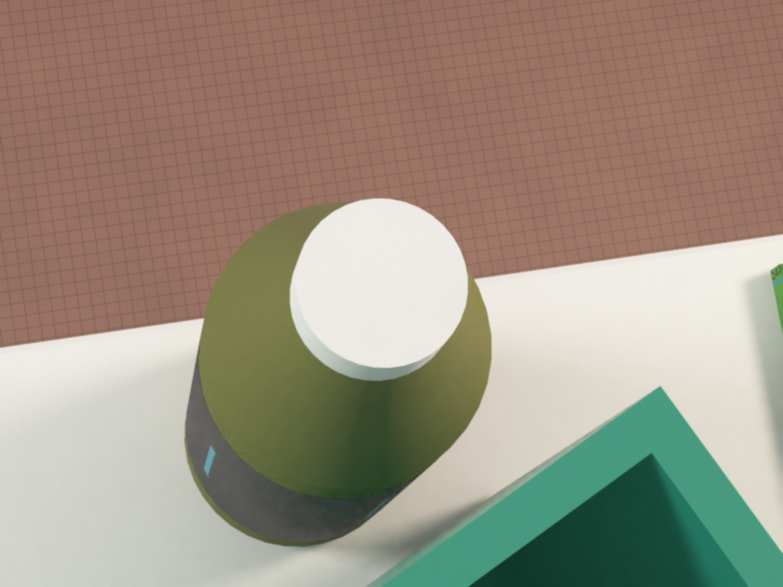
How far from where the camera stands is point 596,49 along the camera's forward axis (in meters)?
1.326

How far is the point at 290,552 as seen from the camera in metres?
0.515

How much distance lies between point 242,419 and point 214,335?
0.018m

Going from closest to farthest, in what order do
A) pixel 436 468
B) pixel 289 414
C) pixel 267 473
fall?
pixel 289 414 → pixel 267 473 → pixel 436 468

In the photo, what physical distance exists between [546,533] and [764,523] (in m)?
0.096

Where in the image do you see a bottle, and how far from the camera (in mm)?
[333,368], 353 mm

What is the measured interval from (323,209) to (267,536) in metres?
0.130

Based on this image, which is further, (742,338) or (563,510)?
(742,338)

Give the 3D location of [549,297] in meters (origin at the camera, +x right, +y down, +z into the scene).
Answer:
(0.043, 0.001, 0.539)

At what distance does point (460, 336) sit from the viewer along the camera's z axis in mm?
379

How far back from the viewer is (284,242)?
1.259 feet

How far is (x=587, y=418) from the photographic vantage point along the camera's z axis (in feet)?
1.748

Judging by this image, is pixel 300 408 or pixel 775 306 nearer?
pixel 300 408

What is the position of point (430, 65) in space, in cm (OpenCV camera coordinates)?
(2.6, -14.9, 130.9)

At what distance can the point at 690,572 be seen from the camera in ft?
1.247

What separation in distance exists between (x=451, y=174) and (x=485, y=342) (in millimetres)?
901

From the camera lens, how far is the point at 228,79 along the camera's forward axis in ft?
4.229

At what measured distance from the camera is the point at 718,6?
134.4 centimetres
